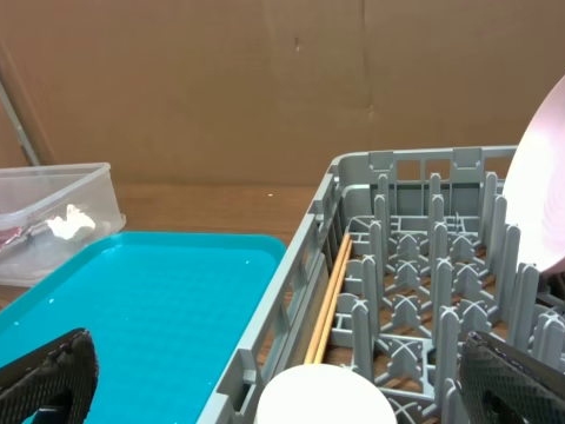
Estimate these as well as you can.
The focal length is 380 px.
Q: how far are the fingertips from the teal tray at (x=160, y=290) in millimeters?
approx 381 mm
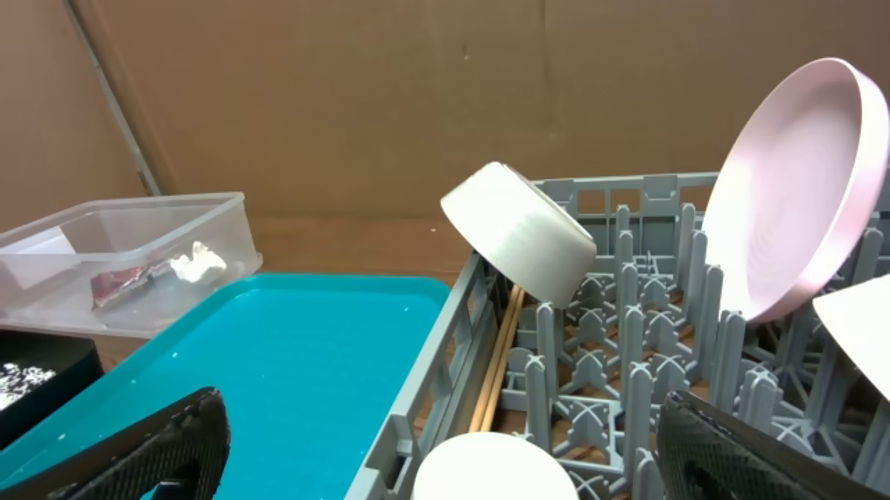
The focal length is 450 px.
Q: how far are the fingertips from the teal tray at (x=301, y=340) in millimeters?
approx 388 mm
